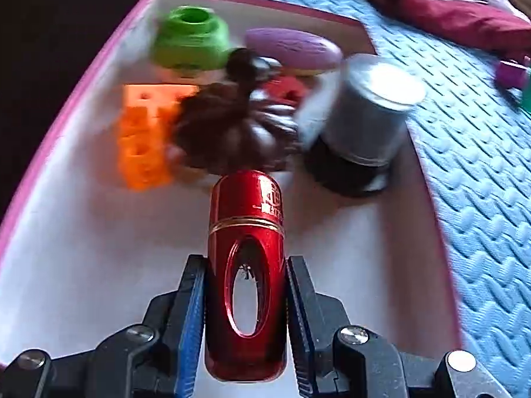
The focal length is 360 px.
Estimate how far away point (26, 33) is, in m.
0.300
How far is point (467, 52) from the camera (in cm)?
40.0
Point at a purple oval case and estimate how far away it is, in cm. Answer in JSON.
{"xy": [300, 51], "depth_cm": 24.1}
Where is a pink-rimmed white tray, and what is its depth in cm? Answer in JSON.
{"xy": [81, 252], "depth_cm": 14.8}
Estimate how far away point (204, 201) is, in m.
0.177
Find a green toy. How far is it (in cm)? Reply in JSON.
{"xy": [192, 40], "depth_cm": 20.9}
